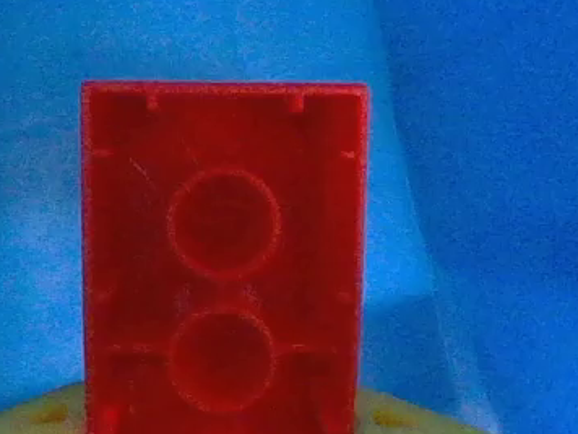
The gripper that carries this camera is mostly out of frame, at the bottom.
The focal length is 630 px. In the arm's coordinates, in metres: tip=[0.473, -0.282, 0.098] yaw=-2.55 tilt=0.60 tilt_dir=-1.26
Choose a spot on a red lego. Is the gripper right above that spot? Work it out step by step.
Red lego: at (223, 290)
Where the gripper would land: (219, 421)
Offset right in the picture ≈ -0.002 m
Offset up in the picture ≈ 0.020 m
Picture right, in the arm's axes = (cos(yaw), sin(yaw)) = (cos(-2.55), sin(-2.55)) = (-0.830, -0.558)
Picture up, in the arm's axes = (-sin(yaw), cos(yaw)) = (0.558, -0.830)
Move = offset right × picture right + offset up × picture up = -0.002 × (-0.830, -0.558) + 0.020 × (0.558, -0.830) = (0.013, -0.015) m
New position = tip + move = (0.473, -0.282) + (0.013, -0.015) = (0.486, -0.297) m
Length of the move = √(0.013² + (-0.015)²) = 0.01985 m
Lined up (within 0.02 m)? 0.01985 < 0.02, so yes
